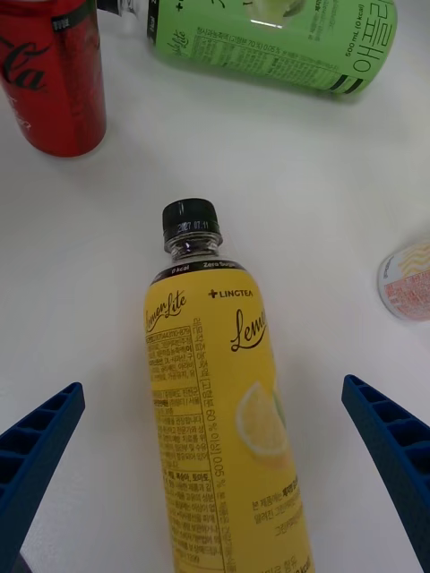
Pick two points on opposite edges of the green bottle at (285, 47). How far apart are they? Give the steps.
True size: about 16.0 cm
Edges: (156, 47), (390, 47)
Apparent size = 390 - 156 = 234 px
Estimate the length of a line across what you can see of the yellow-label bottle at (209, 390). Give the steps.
True size: about 5.7 cm
Edges: (154, 398), (275, 382)
Apparent size = sqrt((275 - 154)^2 + (398 - 382)^2) = 122 px
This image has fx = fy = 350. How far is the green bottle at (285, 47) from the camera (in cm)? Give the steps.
Distance = focal length * true size / apparent size = 350 * 16.0 / 234 = 23.9 cm
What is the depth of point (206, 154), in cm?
24.8
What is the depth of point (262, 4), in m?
0.216
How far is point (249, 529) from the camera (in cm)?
13.8
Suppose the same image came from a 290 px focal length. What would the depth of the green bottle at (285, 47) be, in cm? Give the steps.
Distance = focal length * true size / apparent size = 290 * 16.0 / 234 = 19.8 cm
